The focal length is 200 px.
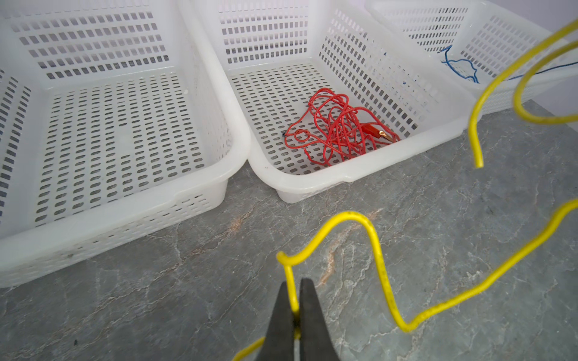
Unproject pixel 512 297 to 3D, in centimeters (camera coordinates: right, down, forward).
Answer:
(24.3, 12.4, 22.5)

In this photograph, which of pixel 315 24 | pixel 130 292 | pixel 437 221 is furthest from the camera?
pixel 315 24

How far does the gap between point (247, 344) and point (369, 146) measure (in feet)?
0.906

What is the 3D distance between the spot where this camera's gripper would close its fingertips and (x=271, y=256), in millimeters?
129

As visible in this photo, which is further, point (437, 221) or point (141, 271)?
point (437, 221)

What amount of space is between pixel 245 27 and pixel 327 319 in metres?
0.411

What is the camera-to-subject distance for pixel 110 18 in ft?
0.947

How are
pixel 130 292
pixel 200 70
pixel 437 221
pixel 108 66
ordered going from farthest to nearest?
pixel 108 66 > pixel 437 221 > pixel 200 70 > pixel 130 292

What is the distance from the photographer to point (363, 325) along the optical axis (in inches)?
7.69

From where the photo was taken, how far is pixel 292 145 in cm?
29.8

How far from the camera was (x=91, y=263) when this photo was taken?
0.648 feet

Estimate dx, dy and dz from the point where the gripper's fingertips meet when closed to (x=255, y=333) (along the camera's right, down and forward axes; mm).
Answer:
(-33, 80, 89)

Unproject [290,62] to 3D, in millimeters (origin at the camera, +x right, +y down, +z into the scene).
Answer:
(-5, -216, 408)

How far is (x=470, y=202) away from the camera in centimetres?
28.6

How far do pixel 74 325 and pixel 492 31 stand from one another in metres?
0.804

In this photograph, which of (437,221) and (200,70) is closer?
(200,70)

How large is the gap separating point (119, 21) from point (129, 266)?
0.322 metres

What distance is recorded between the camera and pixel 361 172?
6.23 inches

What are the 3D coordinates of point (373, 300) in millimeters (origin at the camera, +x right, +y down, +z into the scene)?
(82, 117, 208)

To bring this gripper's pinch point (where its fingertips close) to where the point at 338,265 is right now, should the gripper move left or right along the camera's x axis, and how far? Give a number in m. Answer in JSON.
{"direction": "right", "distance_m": 0.051}

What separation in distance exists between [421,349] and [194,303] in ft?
0.713

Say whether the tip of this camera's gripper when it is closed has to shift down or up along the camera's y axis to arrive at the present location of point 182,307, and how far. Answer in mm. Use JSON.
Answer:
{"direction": "down", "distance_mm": 61}

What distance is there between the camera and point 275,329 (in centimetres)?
6.5

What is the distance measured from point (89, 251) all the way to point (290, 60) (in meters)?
0.402

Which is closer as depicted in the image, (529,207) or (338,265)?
(338,265)

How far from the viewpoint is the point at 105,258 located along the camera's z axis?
0.201 m

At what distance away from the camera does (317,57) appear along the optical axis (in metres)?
0.416
